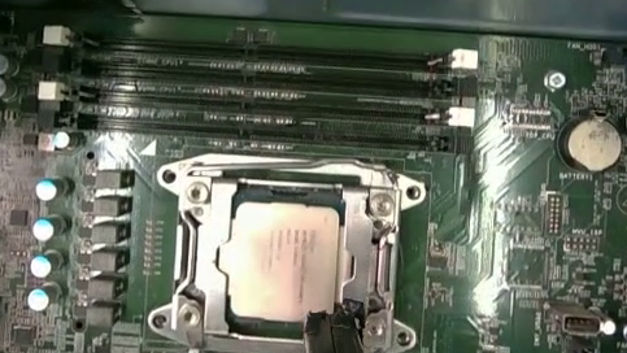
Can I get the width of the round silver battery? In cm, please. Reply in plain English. The real-world width of the round silver battery is close to 2.3 centimeters.
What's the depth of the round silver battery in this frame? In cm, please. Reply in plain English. The z-distance from the camera to the round silver battery is 19.4 centimeters.
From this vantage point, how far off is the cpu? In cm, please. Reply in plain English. The cpu has a depth from the camera of 19.2 centimeters.
